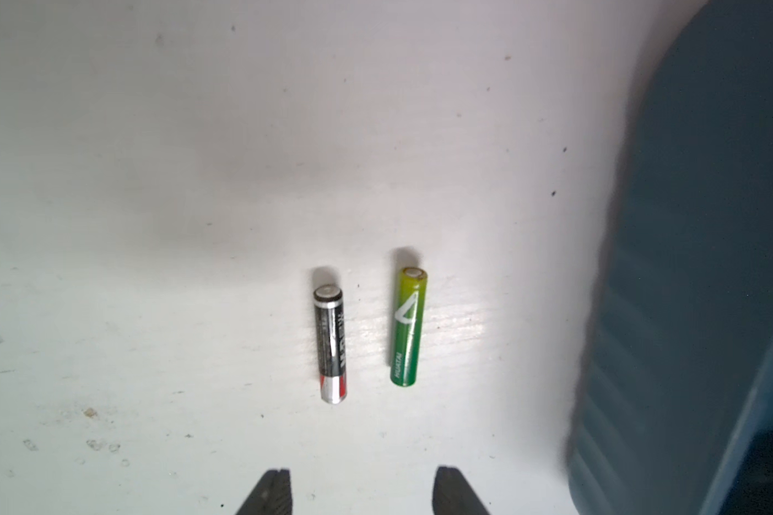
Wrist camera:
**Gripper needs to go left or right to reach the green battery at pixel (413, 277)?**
right

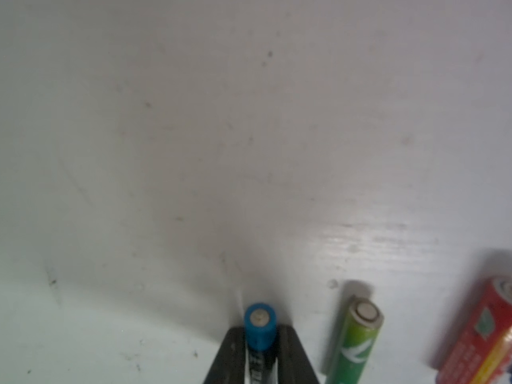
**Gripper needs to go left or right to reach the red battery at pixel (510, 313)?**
right

